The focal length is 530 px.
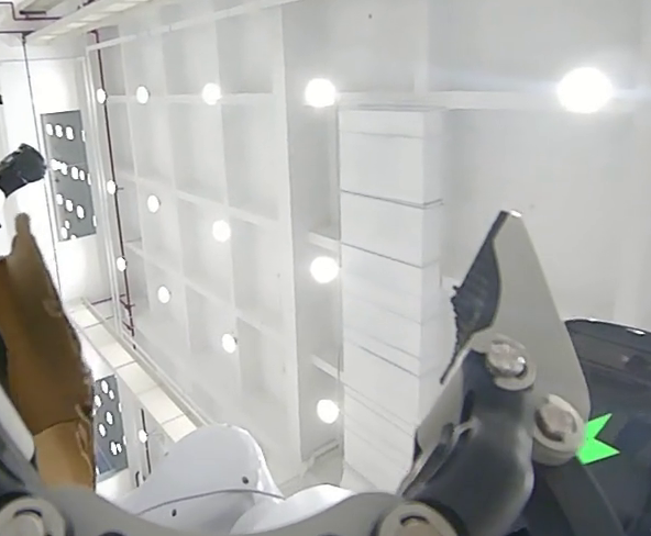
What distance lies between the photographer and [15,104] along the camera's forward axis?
6083 mm

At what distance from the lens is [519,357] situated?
9.4 cm

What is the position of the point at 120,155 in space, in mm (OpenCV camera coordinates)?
(-2868, -1568, 6995)

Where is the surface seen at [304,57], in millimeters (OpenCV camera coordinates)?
(-163, -1867, 4562)

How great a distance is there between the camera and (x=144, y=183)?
268.76 inches

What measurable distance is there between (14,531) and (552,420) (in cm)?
7.8

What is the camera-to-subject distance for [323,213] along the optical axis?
200.53 inches

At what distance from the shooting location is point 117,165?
7062mm

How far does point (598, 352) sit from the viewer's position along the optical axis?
0.508 meters

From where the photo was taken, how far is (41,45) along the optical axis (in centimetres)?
613.3

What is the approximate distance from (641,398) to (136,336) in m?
8.025

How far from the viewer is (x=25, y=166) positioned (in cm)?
215.4

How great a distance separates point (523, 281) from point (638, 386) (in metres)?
0.433

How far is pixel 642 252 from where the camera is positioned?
10.555ft

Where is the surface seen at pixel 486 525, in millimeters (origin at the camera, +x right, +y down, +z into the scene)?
(20, 32, 75)
